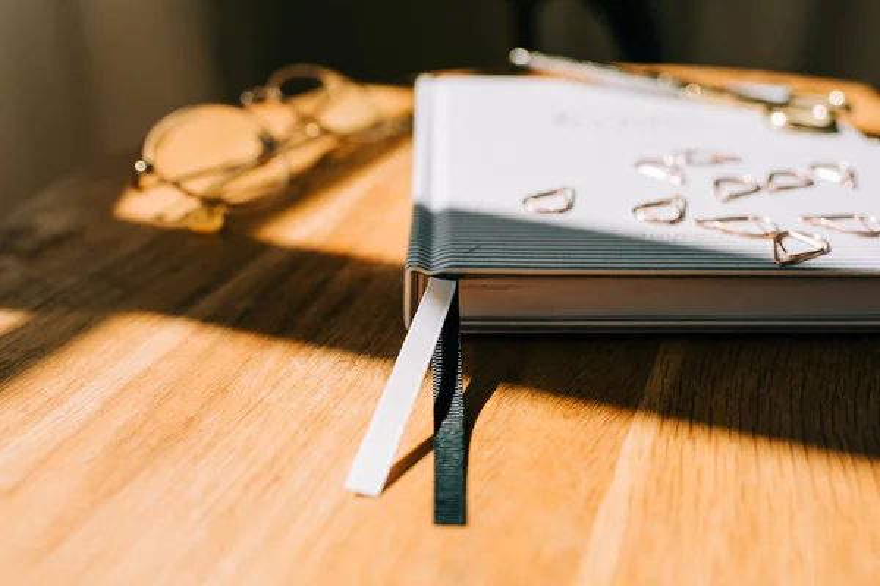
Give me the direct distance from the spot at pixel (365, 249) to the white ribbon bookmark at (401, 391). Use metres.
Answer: 0.117m.
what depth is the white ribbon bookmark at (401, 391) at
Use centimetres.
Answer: 34.4cm.
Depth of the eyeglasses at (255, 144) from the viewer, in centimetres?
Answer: 53.2cm.
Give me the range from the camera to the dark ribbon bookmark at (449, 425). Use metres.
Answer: 0.343m.
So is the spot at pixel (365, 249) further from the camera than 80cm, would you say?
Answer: No.
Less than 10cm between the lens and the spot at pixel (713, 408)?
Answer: No.
